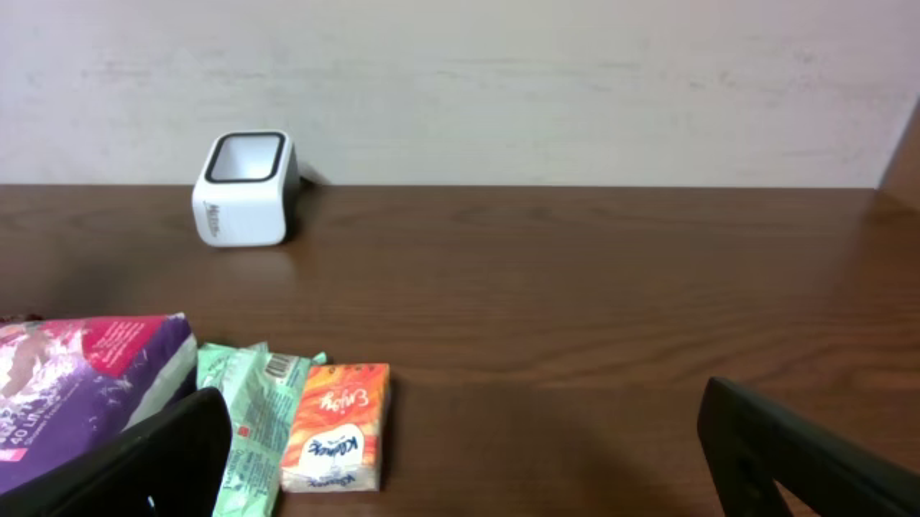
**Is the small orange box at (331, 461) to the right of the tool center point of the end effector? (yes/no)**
No

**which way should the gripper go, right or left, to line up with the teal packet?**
left

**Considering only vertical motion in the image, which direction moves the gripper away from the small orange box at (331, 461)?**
up

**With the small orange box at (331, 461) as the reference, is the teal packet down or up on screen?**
up

